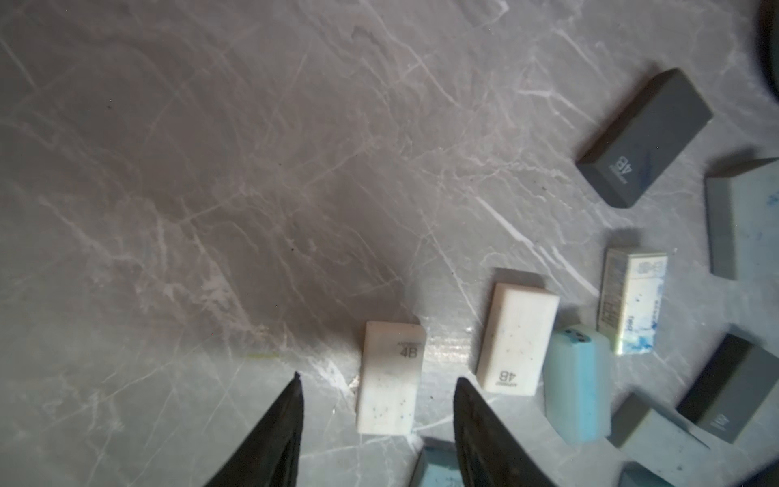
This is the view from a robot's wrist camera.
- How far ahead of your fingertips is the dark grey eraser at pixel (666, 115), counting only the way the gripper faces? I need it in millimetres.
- About 49 millimetres.
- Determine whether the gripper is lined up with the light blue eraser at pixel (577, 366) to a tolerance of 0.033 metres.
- No.
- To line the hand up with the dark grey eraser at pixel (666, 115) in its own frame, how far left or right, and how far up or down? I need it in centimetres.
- Right: 10.8 centimetres, up: 8.0 centimetres.
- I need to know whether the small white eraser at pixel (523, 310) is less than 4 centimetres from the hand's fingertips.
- No.
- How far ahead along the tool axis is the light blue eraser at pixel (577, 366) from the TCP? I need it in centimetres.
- About 1.6 centimetres.
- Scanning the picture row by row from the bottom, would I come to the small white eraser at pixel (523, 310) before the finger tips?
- No.
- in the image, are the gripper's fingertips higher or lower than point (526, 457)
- Higher.
